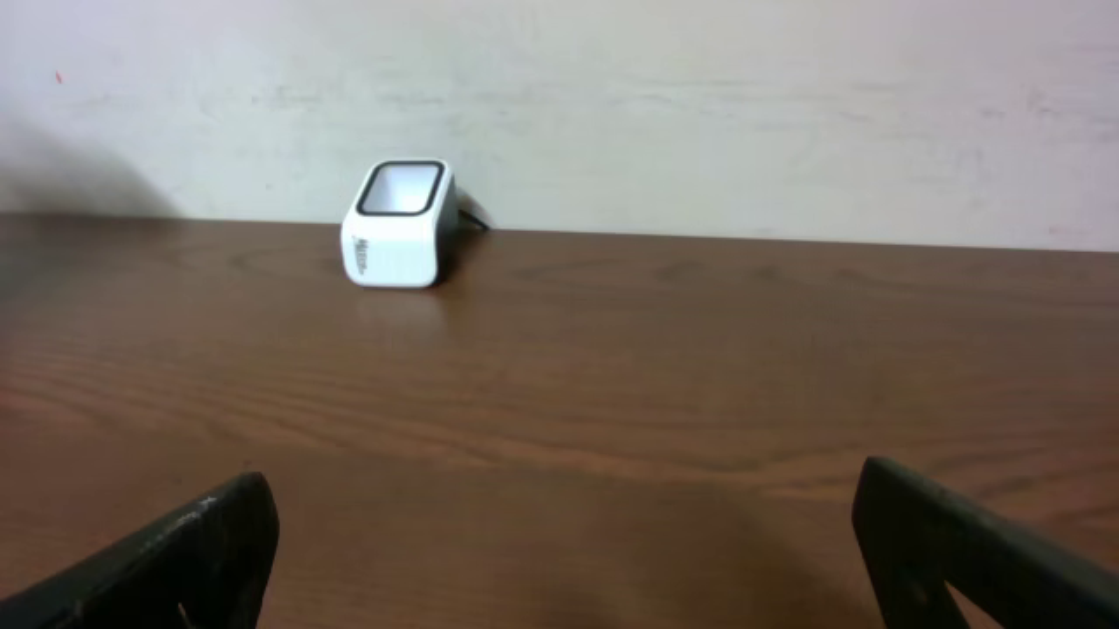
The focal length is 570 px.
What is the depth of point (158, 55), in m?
0.592
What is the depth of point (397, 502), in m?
0.306
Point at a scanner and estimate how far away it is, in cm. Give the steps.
Location: (403, 224)
Endpoints: (341, 223), (457, 223)
Apparent span = 457 − 341 = 116 px
Actual span ≈ 10.4 cm
Distance from the camera = focal length × actual span / apparent span = 570 × 10.4 / 116 = 51.1 cm
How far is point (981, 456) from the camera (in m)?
0.315
